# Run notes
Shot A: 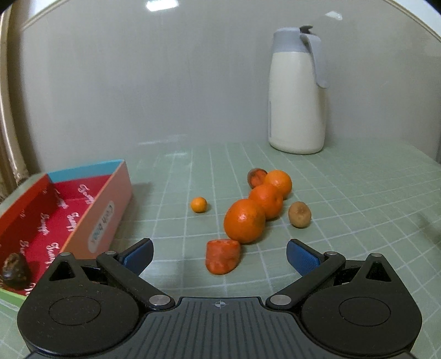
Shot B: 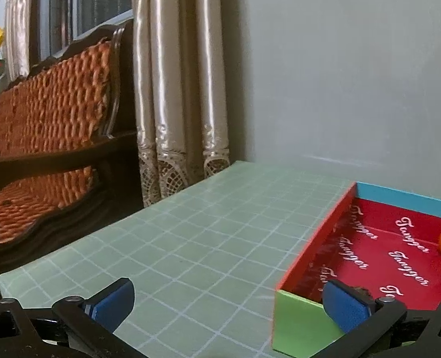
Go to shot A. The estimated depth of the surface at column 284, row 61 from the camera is 32.7 cm.
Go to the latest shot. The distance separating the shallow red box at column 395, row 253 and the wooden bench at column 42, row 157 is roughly 63.6 cm.
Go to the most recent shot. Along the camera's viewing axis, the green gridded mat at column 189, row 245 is 33.4 cm out.
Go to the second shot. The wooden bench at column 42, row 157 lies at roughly 54.2 cm from the camera.
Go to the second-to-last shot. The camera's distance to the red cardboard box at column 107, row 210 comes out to 20.9 cm.
